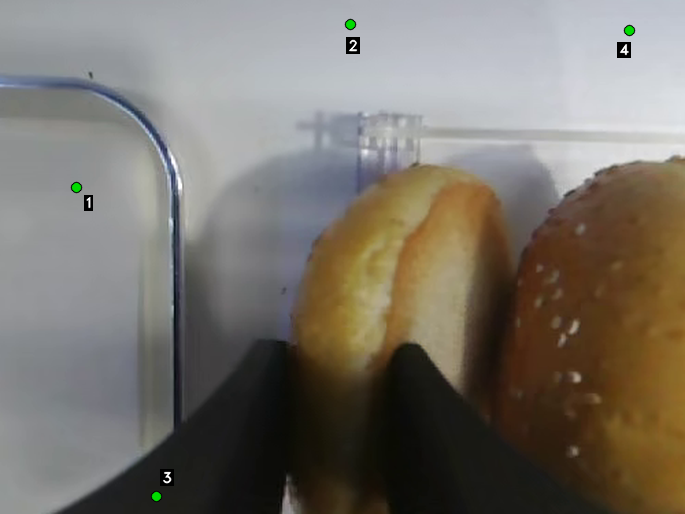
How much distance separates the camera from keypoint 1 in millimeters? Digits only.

207

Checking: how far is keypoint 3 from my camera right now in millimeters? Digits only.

70

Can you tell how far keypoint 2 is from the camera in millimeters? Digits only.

189

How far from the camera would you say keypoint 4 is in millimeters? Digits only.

181

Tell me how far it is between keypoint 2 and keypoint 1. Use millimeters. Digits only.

97

